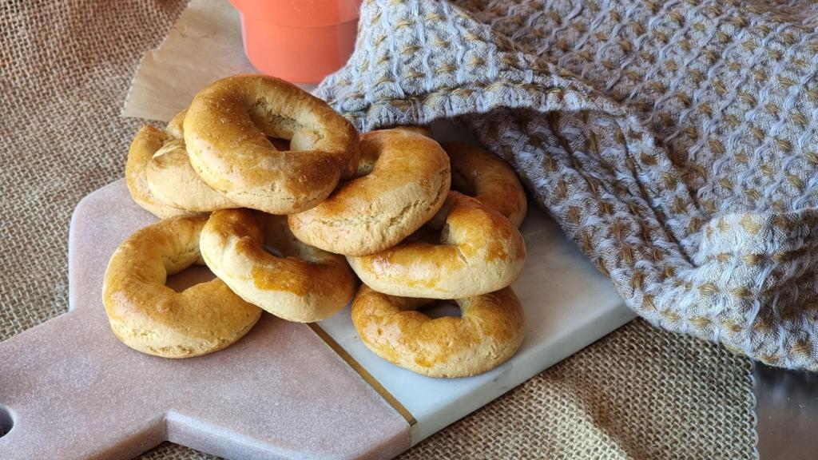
I'd like the distance from the camera to the golden baked ring pastry at (450, 260).
A. 0.336 m
B. 0.189 m
C. 1.062 m
D. 0.598 m
D.
Does the stack of ring pastries at (319, 232) sit beyond the 0.8 m mark from the camera?
A. Yes
B. No
B.
What's the depth to point (794, 386)?
A. 0.641 m
B. 0.384 m
A.
